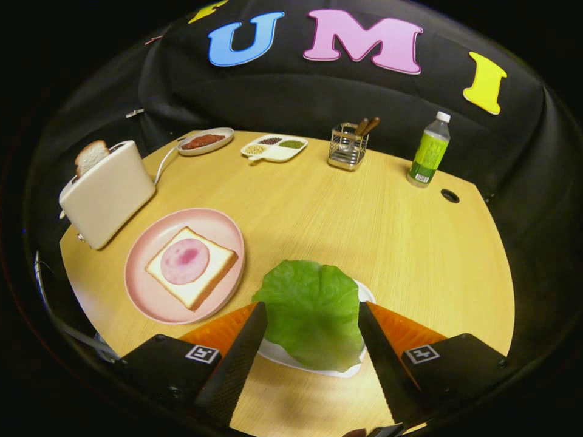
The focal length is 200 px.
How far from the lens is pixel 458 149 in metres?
0.456

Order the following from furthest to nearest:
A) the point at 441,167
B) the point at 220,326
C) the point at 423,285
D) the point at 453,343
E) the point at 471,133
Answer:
the point at 441,167
the point at 471,133
the point at 423,285
the point at 220,326
the point at 453,343

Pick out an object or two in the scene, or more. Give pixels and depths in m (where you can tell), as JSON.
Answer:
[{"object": "white divided dish", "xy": [274, 148], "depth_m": 0.509}, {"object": "pink plate", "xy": [146, 292]}, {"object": "wooden table", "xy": [385, 224], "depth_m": 0.314}, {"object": "cream toaster", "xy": [109, 196]}, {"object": "green label", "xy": [429, 152], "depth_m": 0.337}, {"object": "white tray", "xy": [287, 358], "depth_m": 0.157}]

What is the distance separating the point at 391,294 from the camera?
21.8cm

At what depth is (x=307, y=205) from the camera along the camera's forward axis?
13.99 inches

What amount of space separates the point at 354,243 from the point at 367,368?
0.205 meters

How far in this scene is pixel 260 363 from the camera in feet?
0.550

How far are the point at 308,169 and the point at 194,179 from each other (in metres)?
0.283

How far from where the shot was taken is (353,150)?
0.416 meters

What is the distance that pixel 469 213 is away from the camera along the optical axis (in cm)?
32.5

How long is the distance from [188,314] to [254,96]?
0.747 meters

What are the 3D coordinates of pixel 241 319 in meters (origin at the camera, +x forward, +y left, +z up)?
(0.118, 0.037, -0.079)

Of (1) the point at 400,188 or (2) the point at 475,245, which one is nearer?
(2) the point at 475,245

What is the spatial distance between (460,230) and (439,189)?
0.160 m

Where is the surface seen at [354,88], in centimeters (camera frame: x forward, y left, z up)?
(45.7, -17.0, 45.8)

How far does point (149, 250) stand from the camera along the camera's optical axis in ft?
0.860

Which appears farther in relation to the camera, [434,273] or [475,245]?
[475,245]

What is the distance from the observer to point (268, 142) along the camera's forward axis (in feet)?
1.801
